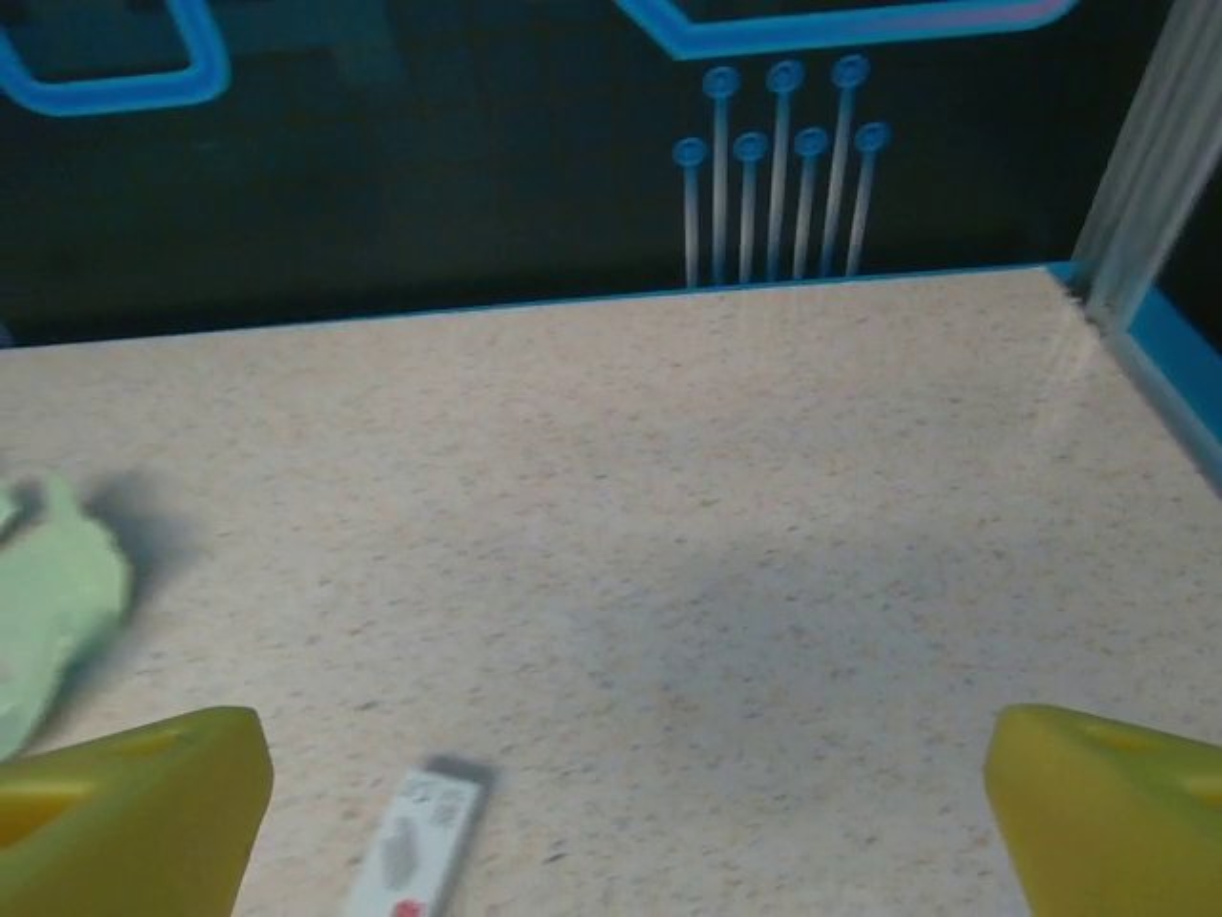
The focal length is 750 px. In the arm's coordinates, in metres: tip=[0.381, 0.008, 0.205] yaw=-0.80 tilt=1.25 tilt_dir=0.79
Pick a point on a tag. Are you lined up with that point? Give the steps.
Tag: at (421, 845)
Where the gripper would land if lowered straight down: below the picture
Gap right in the picture ≈ -0.083 m
Gap up in the picture ≈ 0.050 m
Picture right, in the arm's axes = (cos(yaw), sin(yaw)) = (cos(-0.80), sin(-0.80)) = (0.697, -0.717)
Picture up, in the arm's axes = (-sin(yaw), cos(yaw)) = (0.717, 0.697)
Move = gap right × picture right + gap up × picture up = -0.083 × (0.697, -0.717) + 0.050 × (0.717, 0.697) = (-0.022, 0.094) m
Target = tip + move = (0.381, 0.008) + (-0.022, 0.094) = (0.359, 0.102) m
Distance to move = √((-0.022)² + 0.094²) = 0.097 m
Lined up (within 0.02 m)? 0.097 ≥ 0.02, so no
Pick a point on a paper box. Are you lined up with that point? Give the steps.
Paper box: at (48, 593)
Where the gripper would land if lowered straight down: below the picture
Gap right in the picture ≈ -0.300 m
Gap up in the picture ≈ 0.178 m
Picture right, in the arm's axes = (cos(yaw), sin(yaw)) = (cos(-0.80), sin(-0.80)) = (0.697, -0.717)
Picture up, in the arm's axes = (-sin(yaw), cos(yaw)) = (0.717, 0.697)
Move = gap right × picture right + gap up × picture up = -0.300 × (0.697, -0.717) + 0.178 × (0.717, 0.697) = (-0.081, 0.339) m
Target = tip + move = (0.381, 0.008) + (-0.081, 0.339) = (0.300, 0.347) m
Distance to move = √((-0.081)² + 0.339²) = 0.349 m
Lined up (within 0.02 m)? 0.349 ≥ 0.02, so no
